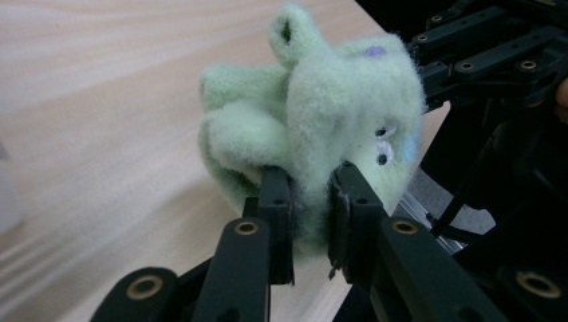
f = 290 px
What's the spatial distance between the spot at (85, 244) and the spot at (19, 137) (mm)? No need to be exact. Leave out the unit.
61

The spot at (85, 244) and the spot at (328, 65): which one is nearer to the camera?
spot at (328, 65)

Checking: how far is the spot at (19, 137) from my camera right now (mm)? No need to be exact. Leave out the unit.
134

Compare the spot at (129, 31) with the spot at (355, 83): which one is closer to the camera?
spot at (355, 83)

Work out how far the spot at (248, 169) is from the camera's viewpoint. Report lengths in mm. No need to be exact. Leave out the unit.
97

